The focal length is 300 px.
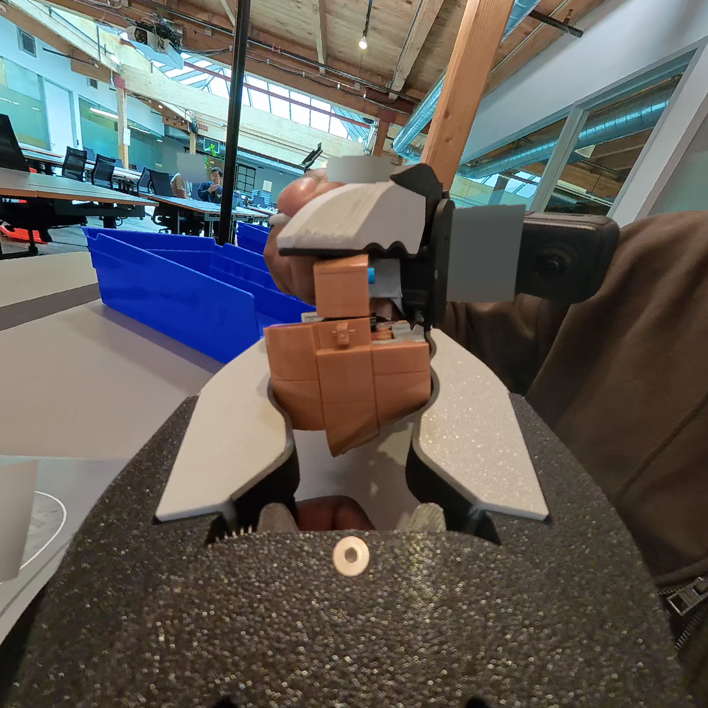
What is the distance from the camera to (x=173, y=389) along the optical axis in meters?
0.301

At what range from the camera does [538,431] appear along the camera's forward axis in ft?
0.253

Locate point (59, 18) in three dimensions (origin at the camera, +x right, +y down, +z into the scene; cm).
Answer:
(-449.0, -512.0, 453.0)

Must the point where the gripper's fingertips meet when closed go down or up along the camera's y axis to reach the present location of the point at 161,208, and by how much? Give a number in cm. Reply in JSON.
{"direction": "up", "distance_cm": 184.9}

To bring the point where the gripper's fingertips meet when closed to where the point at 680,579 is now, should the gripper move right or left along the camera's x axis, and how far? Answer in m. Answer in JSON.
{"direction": "right", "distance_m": 0.223}

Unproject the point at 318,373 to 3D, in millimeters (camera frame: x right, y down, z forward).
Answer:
(-10, 6, 87)

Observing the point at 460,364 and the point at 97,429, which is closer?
the point at 460,364

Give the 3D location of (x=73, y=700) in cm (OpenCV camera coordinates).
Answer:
(-3.5, 4.3, 3.7)

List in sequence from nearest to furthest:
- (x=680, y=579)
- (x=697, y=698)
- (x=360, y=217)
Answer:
(x=360, y=217)
(x=697, y=698)
(x=680, y=579)

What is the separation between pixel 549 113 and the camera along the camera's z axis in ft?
9.105

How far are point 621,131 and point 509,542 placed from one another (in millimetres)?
4038

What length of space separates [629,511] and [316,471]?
0.255 m

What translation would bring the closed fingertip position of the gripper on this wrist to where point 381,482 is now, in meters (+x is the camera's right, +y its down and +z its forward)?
(0.025, 0.122, 0.117)

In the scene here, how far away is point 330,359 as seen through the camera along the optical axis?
8.6 cm

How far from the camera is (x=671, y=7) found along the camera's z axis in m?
1.823

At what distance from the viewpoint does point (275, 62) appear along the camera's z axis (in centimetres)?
488.3

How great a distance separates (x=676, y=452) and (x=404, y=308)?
0.780ft

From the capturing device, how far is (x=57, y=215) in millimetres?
1949

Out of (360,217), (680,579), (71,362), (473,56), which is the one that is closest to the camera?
(360,217)

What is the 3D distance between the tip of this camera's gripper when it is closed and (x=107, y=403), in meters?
0.250

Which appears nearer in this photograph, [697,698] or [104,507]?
[104,507]

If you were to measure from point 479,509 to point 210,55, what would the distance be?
6982 mm

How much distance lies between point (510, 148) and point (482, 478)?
16.532 feet

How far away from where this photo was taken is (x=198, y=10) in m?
4.491

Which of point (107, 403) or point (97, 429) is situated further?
point (107, 403)

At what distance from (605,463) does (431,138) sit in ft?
5.933

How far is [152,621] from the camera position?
43mm
